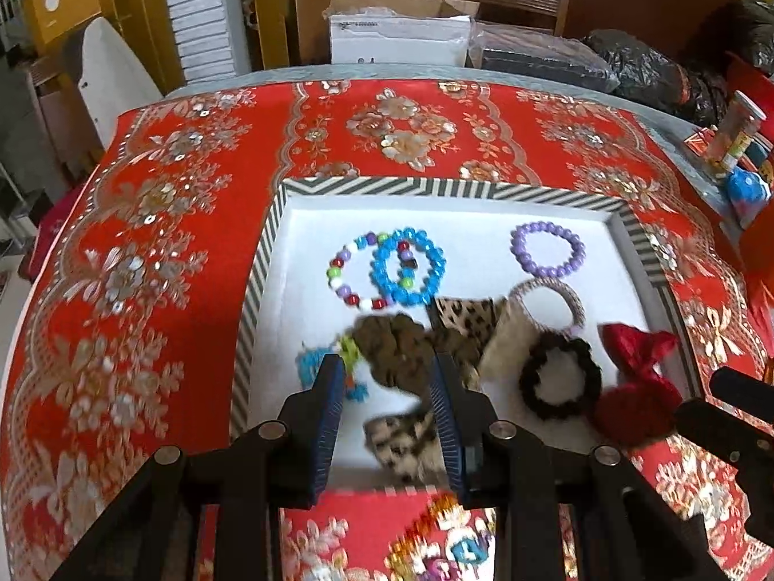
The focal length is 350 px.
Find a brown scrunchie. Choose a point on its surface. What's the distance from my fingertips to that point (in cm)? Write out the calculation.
Where the fingertips would meet: pixel (389, 365), depth ~ 13.1 cm
Brown scrunchie: pixel (396, 347), depth ~ 21.1 cm
Forward = object depth - fingertip depth = 21.1 - 13.1 = 8.0 cm
Right of the fingertips ~ 0.4 cm
Down from the fingertips ~ 1.0 cm
Straight-line distance = sqrt(forward**2 + right**2 + down**2) = sqrt(8.0**2 + 0.4**2 + 1.0**2) = 8.1 cm
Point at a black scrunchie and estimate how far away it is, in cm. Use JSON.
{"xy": [549, 339], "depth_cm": 22.8}
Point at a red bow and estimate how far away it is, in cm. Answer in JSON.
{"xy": [632, 414], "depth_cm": 18.8}
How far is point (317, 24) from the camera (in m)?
0.75
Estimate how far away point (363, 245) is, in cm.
27.4
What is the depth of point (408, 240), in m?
0.28
